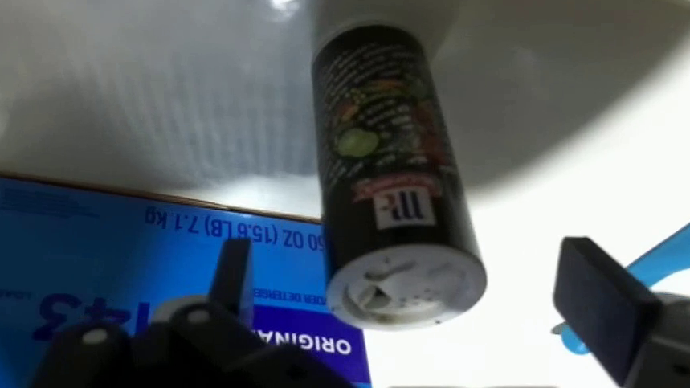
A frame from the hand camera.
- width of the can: 1.5 inches
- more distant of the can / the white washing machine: the white washing machine
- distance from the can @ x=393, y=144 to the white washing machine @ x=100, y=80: 4.4 inches
